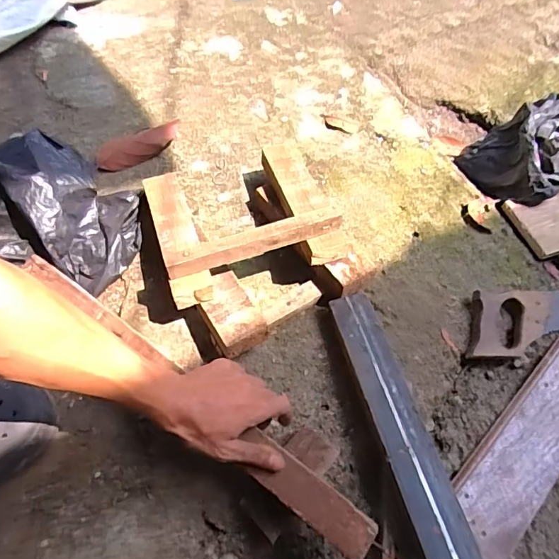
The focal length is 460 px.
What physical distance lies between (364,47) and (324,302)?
0.637 m

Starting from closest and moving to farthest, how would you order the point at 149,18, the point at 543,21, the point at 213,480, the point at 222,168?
the point at 213,480 → the point at 222,168 → the point at 149,18 → the point at 543,21

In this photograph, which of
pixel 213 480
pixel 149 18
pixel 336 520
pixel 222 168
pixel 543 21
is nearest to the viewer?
pixel 336 520

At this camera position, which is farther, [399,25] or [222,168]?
[399,25]

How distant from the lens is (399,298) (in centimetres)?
69.2

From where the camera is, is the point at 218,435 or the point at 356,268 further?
the point at 356,268

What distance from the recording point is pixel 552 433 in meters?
0.604

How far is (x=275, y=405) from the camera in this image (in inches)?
19.37

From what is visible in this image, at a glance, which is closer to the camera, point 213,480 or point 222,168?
point 213,480

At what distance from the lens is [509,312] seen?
0.681 meters

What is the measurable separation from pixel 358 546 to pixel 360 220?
1.533 ft

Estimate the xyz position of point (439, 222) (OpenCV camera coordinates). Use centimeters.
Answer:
(26.4, -9.6, 76.7)

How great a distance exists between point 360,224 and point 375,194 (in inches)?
2.78

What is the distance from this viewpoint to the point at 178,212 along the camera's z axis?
646 mm

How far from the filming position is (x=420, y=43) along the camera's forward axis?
100.9 cm

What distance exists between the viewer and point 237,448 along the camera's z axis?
46.9 centimetres

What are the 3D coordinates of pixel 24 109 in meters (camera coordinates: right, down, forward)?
(-0.473, -0.316, 0.809)

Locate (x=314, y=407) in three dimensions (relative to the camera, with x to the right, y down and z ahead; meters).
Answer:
(0.044, 0.164, 0.606)

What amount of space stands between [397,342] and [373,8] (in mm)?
827

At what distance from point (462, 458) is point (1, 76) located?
1.039 m

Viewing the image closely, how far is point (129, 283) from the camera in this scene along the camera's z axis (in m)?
0.678

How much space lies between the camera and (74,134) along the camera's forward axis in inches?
31.21

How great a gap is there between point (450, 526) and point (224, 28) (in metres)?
0.992
